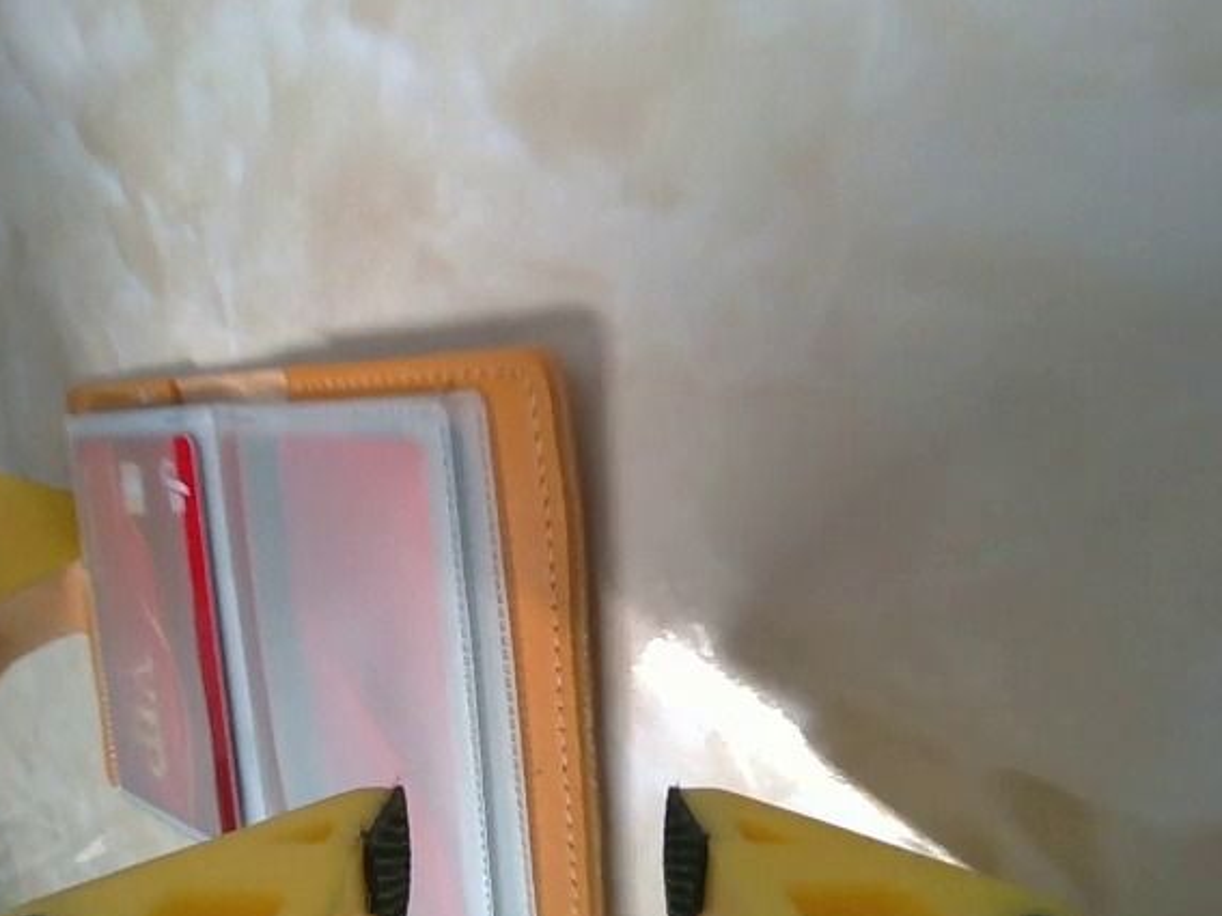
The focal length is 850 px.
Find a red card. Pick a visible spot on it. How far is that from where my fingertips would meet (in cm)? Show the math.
Where the fingertips would meet: pixel (538, 829), depth ≈ 9.3 cm
Red card: pixel (136, 483), depth ≈ 17.7 cm
Ahead = object depth − fingertip depth = 17.7 − 9.3 = 8.4 cm
Right of the fingertips ≈ -8.4 cm
Down from the fingertips ≈ -4.1 cm
Total distance = √(ahead² + right² + down²) = √(8.4² + (-8.4)² + (-4.1)²) = 12.6 cm
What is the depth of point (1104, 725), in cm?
8.2
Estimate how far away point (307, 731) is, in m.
0.154
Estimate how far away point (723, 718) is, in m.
0.109
